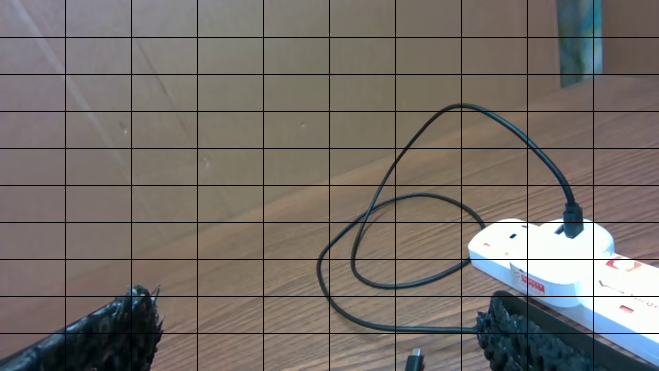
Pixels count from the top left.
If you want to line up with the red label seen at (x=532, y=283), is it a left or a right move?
Right
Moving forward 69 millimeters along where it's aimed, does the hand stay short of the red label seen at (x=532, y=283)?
Yes
